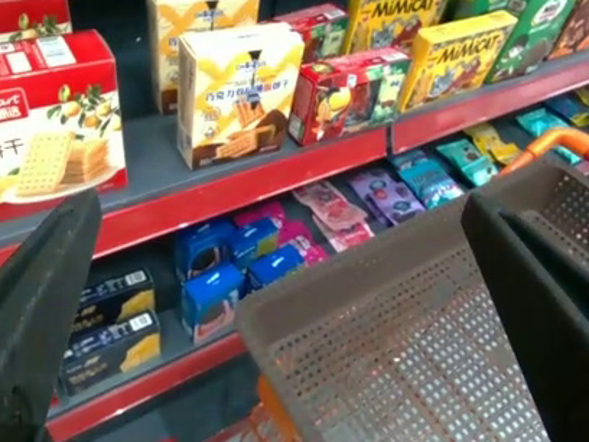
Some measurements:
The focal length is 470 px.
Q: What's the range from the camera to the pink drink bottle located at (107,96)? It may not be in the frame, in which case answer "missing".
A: missing
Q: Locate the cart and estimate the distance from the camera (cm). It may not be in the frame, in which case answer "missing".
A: (399,350), 59 centimeters
